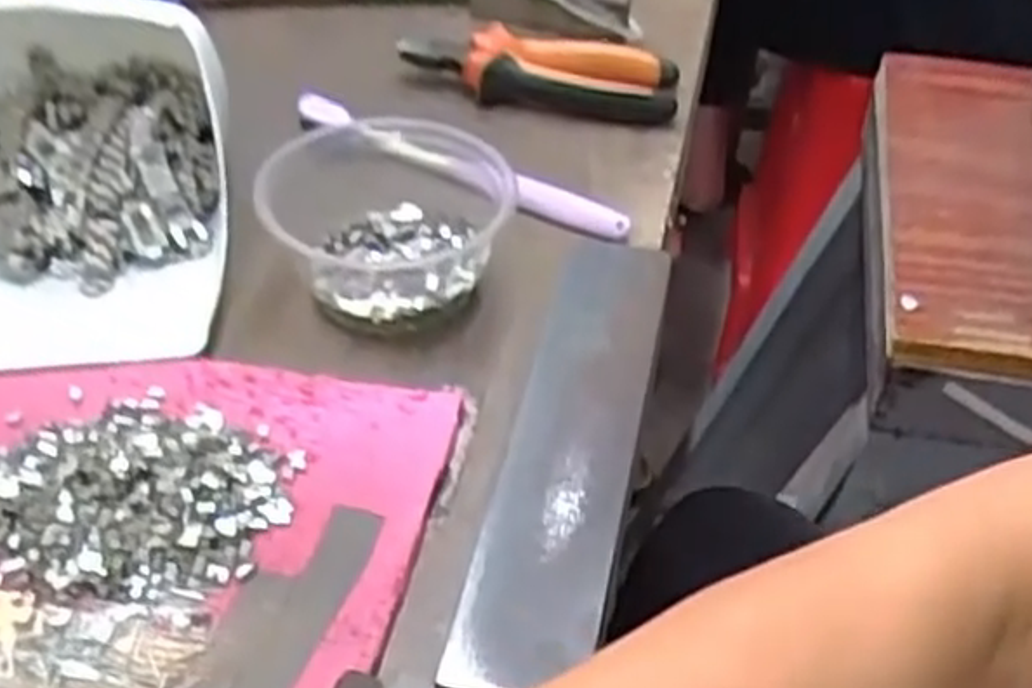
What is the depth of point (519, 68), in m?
0.641
